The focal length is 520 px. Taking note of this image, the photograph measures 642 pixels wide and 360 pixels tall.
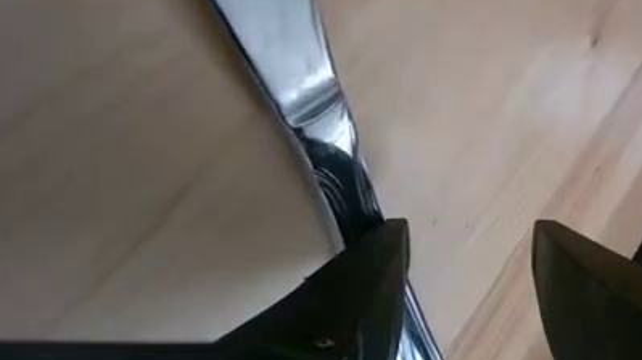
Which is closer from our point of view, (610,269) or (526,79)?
(610,269)

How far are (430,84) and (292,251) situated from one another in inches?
1.67

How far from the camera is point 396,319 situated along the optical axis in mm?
103

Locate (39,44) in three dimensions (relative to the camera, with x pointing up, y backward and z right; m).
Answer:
(0.016, -0.066, -0.033)

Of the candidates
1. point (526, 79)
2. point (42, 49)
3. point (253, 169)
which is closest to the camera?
point (42, 49)

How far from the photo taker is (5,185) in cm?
6.9

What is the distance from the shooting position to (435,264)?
0.123 meters

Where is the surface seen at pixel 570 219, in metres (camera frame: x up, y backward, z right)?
(-0.013, -0.157, 0.079)

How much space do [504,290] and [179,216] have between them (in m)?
0.100

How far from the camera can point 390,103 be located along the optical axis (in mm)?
98

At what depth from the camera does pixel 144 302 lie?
86mm

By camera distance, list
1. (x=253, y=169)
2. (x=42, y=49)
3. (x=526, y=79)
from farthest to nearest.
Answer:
(x=526, y=79) → (x=253, y=169) → (x=42, y=49)

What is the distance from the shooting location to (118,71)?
7.2 cm

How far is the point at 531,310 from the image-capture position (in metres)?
0.161

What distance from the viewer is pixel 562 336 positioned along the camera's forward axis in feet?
0.268

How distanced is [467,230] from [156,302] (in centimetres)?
7.3

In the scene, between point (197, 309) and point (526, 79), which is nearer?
point (197, 309)

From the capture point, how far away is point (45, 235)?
0.243 ft

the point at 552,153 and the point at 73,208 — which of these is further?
the point at 552,153

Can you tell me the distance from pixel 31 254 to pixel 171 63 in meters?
0.031

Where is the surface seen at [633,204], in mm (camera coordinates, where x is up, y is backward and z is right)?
(-10, -183, 119)

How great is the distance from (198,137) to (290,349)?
3.6 centimetres
